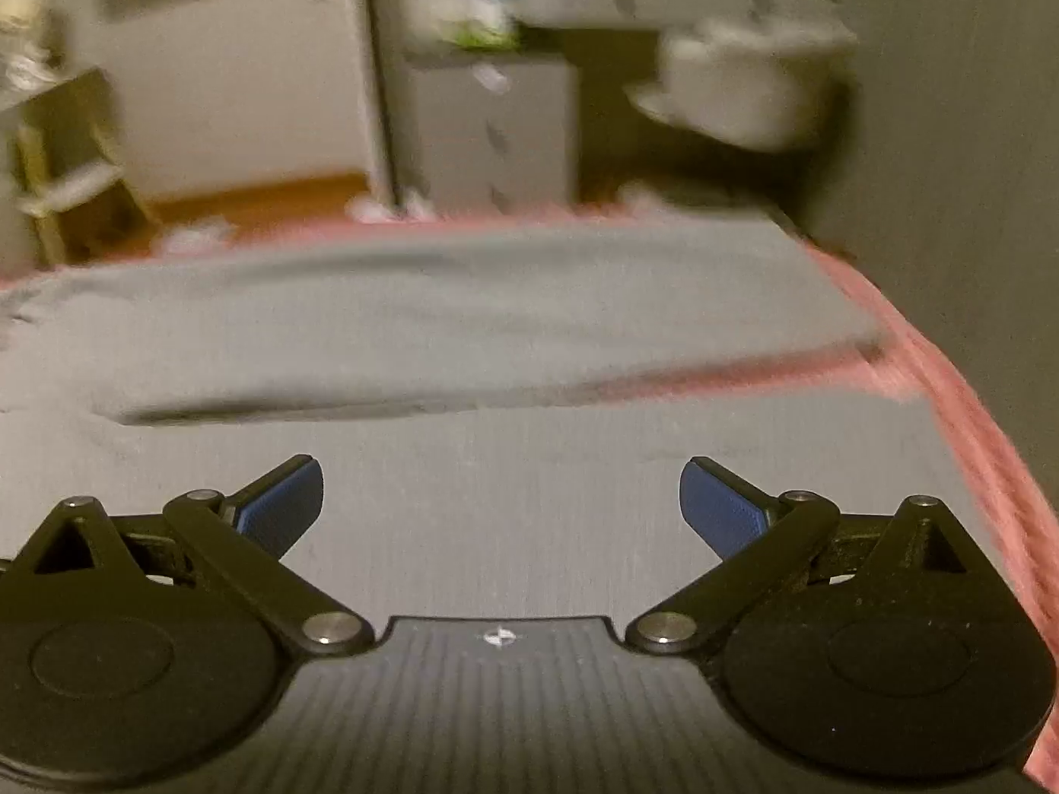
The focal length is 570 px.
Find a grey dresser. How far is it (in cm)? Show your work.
Location: (493, 144)
Endpoints: (415, 129), (575, 133)
Apparent span = √((575 − 415)² + (133 − 129)²) = 160 px
Real span ≈ 40.3 cm
Depth = focal length × real span ÷ apparent span = 570 × 40.3 ÷ 160 = 143.6 cm
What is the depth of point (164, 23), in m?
1.53
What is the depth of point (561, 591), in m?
0.26
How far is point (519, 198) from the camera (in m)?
1.48
